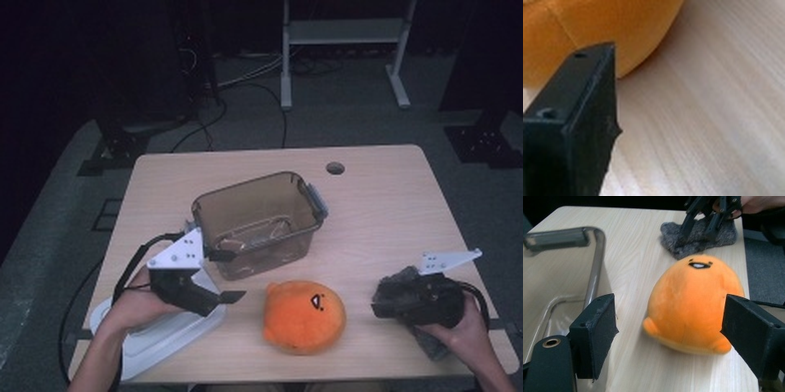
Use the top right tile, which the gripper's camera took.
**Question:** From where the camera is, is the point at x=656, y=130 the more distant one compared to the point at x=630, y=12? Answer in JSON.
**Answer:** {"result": true}

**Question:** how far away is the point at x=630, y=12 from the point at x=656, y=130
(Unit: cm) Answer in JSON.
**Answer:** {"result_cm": 5.6}

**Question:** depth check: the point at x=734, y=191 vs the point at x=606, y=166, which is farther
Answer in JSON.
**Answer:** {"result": "point at x=734, y=191"}

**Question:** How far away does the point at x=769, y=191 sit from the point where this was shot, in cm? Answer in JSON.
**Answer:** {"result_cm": 16.0}

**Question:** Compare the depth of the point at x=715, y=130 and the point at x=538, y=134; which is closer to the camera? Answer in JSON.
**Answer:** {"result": "point at x=538, y=134"}

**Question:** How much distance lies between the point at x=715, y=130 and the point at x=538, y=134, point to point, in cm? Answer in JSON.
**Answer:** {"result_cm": 11.7}

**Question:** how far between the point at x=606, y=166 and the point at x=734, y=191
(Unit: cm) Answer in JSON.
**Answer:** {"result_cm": 8.5}

